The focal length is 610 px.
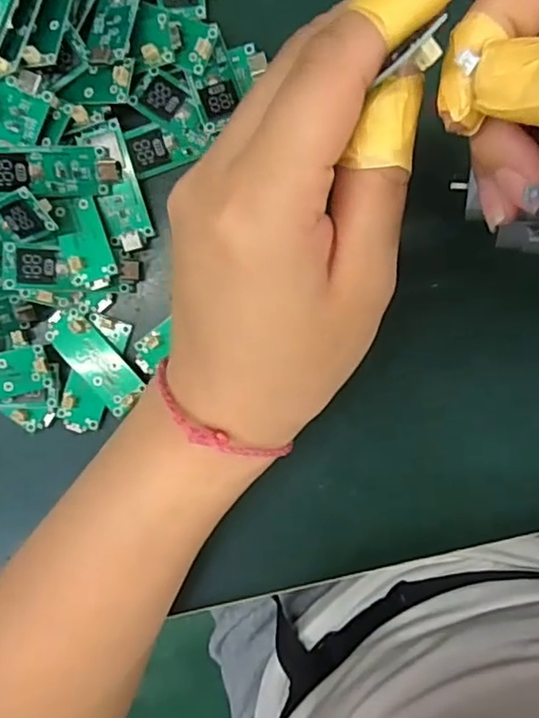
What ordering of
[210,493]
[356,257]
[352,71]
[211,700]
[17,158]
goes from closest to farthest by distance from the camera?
[352,71]
[356,257]
[210,493]
[17,158]
[211,700]

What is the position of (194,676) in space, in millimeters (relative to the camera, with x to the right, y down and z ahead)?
(-59, 252, 494)

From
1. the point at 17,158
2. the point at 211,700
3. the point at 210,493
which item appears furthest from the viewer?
the point at 211,700

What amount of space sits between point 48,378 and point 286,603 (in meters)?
0.239

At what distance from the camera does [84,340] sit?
0.861 ft

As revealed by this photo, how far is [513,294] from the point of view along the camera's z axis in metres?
0.245

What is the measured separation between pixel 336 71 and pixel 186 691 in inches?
19.21

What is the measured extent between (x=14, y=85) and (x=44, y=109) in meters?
0.013

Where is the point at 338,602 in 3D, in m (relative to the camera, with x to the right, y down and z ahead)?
(0.043, 0.150, 0.379)

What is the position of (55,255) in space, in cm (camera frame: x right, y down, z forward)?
(-8.5, -4.2, 24.9)

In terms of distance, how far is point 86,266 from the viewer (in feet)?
0.821

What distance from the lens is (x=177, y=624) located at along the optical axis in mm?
499

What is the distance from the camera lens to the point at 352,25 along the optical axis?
0.127 m

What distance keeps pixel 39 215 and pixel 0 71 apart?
0.054 m

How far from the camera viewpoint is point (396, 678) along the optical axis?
289mm

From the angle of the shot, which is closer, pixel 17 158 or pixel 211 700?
pixel 17 158

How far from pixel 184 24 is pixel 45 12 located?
52 mm

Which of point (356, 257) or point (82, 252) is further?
point (82, 252)

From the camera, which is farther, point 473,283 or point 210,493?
point 473,283

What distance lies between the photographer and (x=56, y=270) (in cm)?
24.9

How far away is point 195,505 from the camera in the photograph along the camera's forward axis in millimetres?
191

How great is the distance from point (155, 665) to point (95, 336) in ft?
1.095

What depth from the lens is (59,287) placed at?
25.1cm
